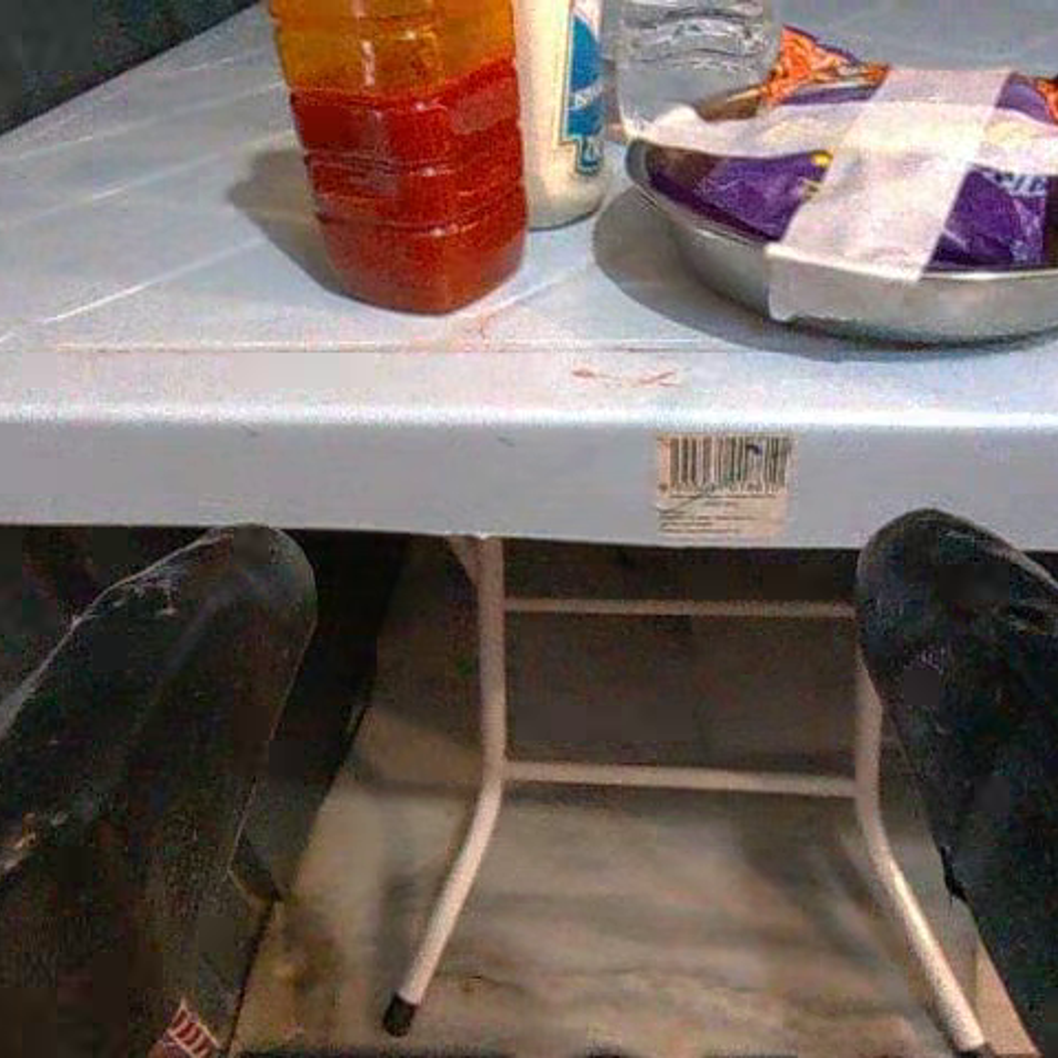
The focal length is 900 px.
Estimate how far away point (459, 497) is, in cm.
23.8
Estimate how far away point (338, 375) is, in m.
0.243
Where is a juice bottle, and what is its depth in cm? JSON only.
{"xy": [406, 98], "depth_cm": 22.7}
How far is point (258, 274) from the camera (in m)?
0.303
